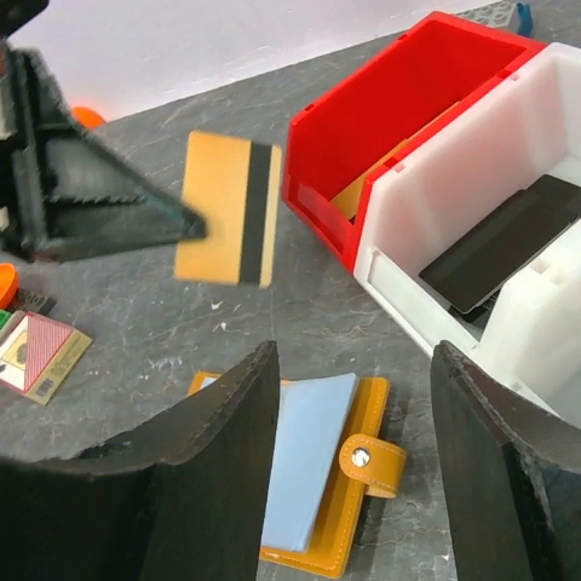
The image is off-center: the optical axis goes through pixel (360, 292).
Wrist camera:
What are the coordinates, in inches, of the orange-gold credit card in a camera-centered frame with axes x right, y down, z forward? (-2.9, -2.9, 11.7)
